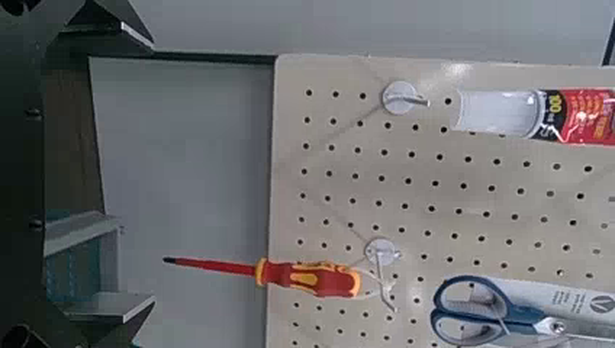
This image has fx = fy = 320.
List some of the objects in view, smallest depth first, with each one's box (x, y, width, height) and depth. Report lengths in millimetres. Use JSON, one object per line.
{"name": "red white glue tube", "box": [451, 88, 164, 58], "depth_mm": 215}
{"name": "blue handled scissors", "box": [431, 276, 184, 71], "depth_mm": 268}
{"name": "red yellow screwdriver", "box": [164, 257, 197, 40], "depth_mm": 291}
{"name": "white hook", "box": [383, 81, 46, 35], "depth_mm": 313}
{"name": "beige pegboard", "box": [267, 55, 348, 293], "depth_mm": 343}

